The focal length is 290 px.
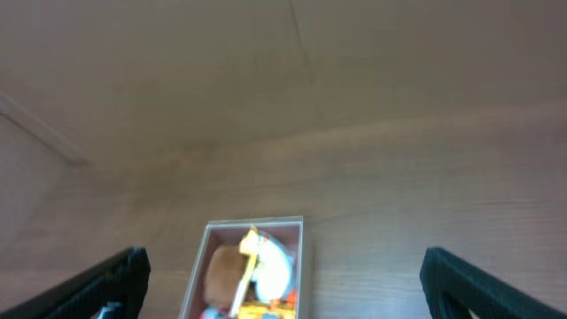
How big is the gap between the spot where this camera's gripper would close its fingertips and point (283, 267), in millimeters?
417

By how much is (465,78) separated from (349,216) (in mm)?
383

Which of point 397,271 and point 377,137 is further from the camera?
point 377,137

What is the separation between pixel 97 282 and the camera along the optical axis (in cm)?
7.1

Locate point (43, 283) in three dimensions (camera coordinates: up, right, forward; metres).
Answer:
(-0.311, -0.591, 0.709)

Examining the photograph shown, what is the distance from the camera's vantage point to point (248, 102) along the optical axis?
28.27 inches

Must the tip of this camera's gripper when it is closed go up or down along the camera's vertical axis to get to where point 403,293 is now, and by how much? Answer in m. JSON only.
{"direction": "down", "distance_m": 0.186}

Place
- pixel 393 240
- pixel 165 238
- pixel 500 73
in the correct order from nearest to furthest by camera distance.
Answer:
1. pixel 393 240
2. pixel 500 73
3. pixel 165 238

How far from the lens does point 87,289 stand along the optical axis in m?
0.067

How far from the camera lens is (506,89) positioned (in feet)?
2.004

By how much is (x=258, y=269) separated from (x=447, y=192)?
15.16 inches

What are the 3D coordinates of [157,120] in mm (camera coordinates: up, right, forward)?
(104, -344, 798)

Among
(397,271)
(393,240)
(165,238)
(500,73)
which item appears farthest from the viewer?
(165,238)

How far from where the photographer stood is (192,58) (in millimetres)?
637

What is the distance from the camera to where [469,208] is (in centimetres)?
51.8

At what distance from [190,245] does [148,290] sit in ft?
0.399

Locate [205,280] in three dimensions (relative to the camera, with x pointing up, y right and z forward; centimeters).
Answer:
(-21.8, -13.5, 51.1)

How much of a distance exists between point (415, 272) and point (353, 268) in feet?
0.335

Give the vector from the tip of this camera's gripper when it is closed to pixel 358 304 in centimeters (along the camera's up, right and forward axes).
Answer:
(-20.8, 12.9, 38.0)

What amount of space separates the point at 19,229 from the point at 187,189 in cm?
58.1

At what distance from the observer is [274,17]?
55.1cm

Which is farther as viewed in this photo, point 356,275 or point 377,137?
point 377,137

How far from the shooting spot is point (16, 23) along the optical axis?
61.2cm

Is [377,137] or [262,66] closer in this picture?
[262,66]

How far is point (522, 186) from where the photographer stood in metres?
0.515

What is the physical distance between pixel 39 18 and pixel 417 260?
883 mm

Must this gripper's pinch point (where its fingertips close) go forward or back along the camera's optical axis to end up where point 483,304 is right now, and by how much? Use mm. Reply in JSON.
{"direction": "back", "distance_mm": 29}
